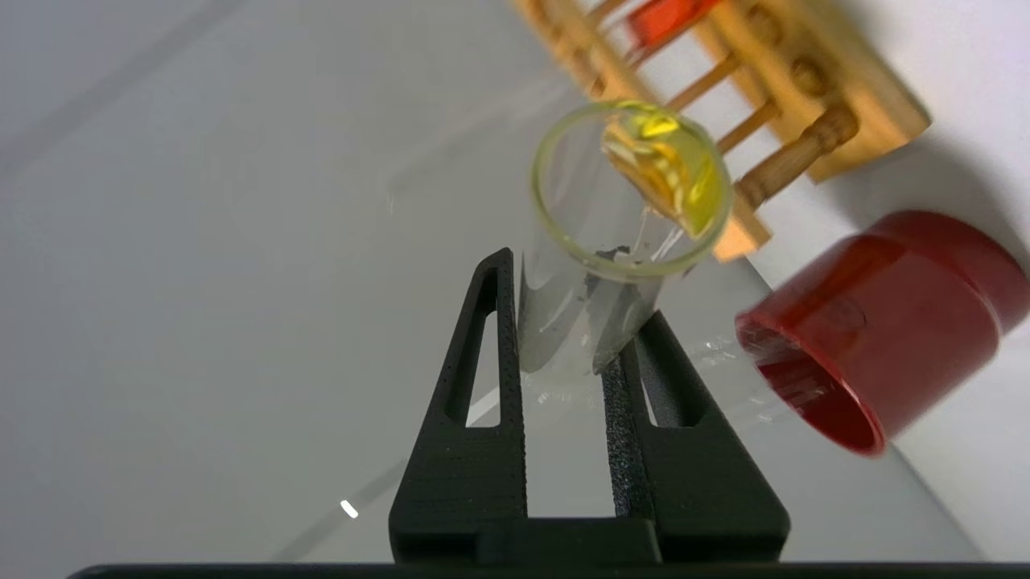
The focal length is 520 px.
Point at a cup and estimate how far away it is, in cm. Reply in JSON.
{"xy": [881, 326], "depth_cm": 20.6}
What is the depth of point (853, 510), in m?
0.41
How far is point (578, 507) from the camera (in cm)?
42.0
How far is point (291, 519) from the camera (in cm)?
42.7
